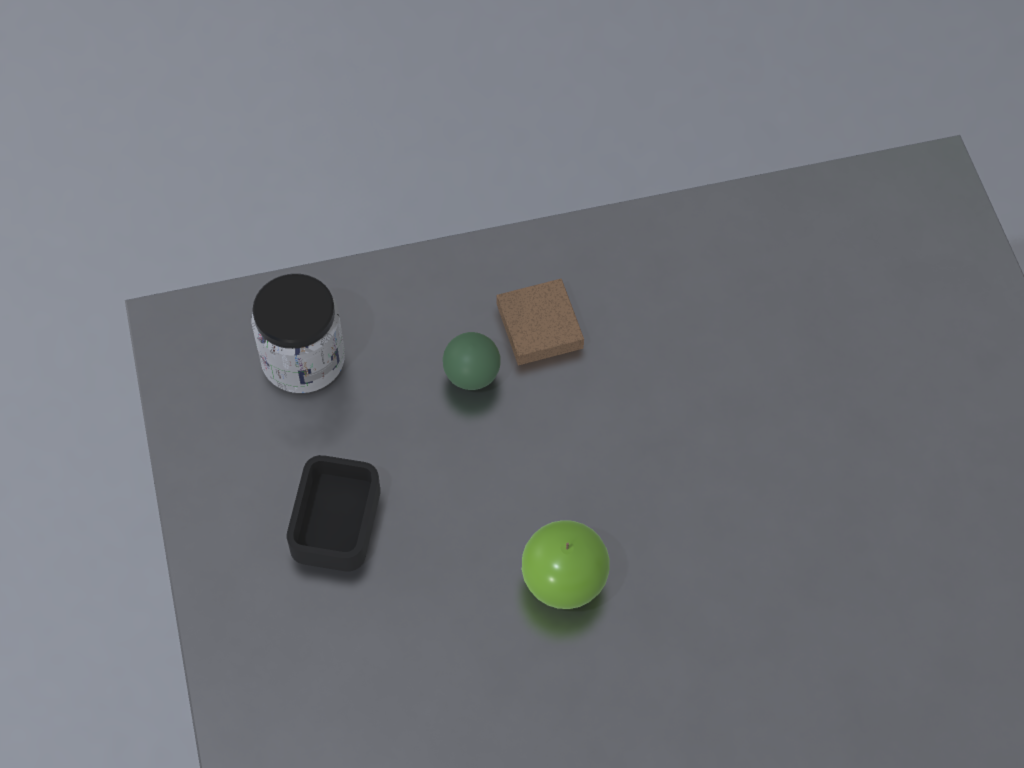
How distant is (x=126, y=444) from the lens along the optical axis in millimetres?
2634

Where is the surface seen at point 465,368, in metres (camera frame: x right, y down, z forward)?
(-0.045, -0.015, 1.670)

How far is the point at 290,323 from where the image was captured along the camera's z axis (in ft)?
5.353

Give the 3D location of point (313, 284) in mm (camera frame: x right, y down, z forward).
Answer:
(-189, -95, 1653)

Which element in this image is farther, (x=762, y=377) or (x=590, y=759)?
(x=762, y=377)

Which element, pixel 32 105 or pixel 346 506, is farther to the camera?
pixel 32 105

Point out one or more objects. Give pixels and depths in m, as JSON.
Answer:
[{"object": "box", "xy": [540, 321], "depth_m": 1.729}, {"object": "ball", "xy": [471, 361], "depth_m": 1.668}]

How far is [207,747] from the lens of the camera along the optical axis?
1538 mm

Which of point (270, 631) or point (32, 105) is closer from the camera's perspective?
point (270, 631)

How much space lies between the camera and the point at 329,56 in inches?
118.00

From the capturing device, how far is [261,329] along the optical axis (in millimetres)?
1629

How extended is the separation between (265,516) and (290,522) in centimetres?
4.7

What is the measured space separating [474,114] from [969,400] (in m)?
1.412

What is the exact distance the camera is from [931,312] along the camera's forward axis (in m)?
1.762

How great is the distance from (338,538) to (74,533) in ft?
3.447

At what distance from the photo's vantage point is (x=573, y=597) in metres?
1.556

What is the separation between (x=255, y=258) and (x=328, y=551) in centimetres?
127.7

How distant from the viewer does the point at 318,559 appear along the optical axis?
1.605m
